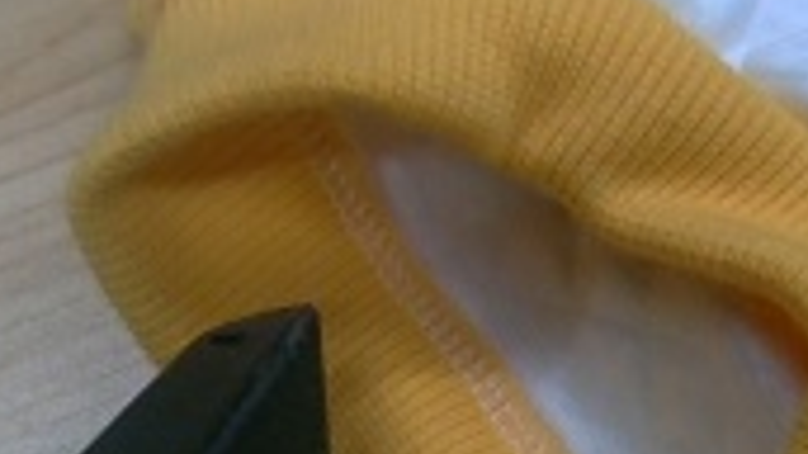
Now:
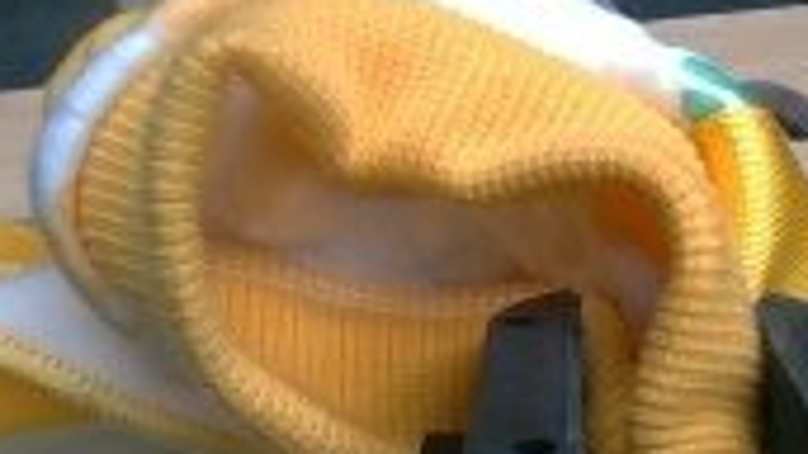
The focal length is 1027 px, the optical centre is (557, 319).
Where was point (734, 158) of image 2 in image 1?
moved
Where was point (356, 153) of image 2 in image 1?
moved
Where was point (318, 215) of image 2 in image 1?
moved
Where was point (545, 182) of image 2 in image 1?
moved
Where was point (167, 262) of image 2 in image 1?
moved
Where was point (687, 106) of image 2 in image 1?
moved
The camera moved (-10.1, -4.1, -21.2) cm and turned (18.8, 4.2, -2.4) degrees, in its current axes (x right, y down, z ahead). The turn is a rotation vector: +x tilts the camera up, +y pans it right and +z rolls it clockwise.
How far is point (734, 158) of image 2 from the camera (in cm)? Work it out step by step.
Same point in image 1: it moved, so can't triangulate
Depth ≈ 10.2 cm
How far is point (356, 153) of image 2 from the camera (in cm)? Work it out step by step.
Same point in image 1: it moved, so can't triangulate
Depth ≈ 9.1 cm
